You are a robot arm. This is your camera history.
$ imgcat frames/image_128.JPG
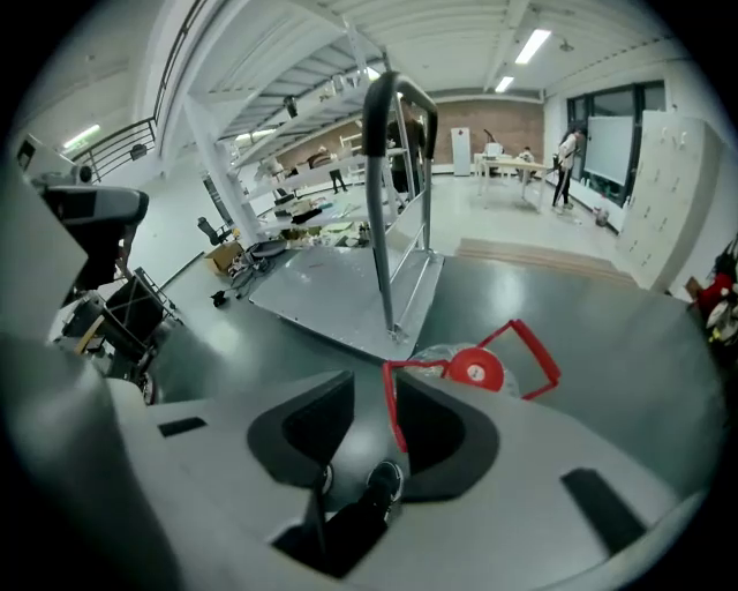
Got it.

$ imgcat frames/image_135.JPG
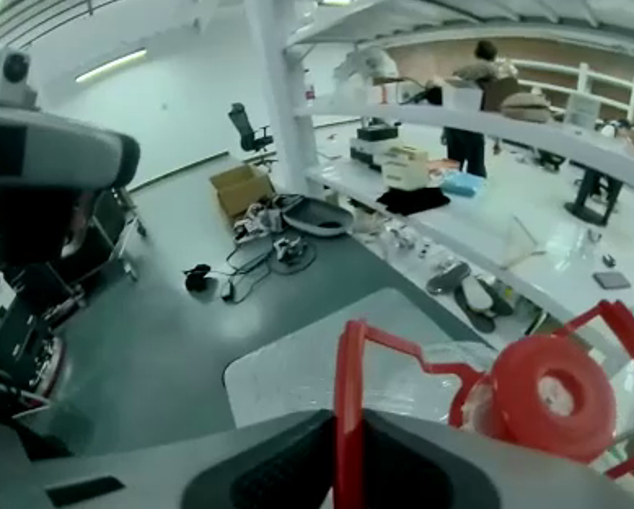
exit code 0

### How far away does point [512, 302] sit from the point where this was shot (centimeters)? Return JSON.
{"value_cm": 92.0}

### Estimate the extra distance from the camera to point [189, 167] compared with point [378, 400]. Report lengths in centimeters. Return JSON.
{"value_cm": 431.5}

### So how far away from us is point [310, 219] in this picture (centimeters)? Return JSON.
{"value_cm": 162.0}

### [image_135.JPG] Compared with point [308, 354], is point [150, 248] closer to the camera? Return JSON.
{"value": false}

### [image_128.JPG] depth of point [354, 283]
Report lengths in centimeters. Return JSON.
{"value_cm": 87.7}

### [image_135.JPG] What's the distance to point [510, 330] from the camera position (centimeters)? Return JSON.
{"value_cm": 87.2}

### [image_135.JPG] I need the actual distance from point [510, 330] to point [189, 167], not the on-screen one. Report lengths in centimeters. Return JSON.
{"value_cm": 570.5}

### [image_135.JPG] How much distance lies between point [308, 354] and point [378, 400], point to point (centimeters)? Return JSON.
{"value_cm": 24.5}

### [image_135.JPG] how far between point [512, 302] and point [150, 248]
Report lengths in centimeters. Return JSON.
{"value_cm": 263.1}

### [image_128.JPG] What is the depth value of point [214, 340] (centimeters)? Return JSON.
{"value_cm": 106.9}

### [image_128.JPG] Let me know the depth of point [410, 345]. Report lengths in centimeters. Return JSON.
{"value_cm": 56.3}

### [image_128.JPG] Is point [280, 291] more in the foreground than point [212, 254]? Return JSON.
{"value": true}

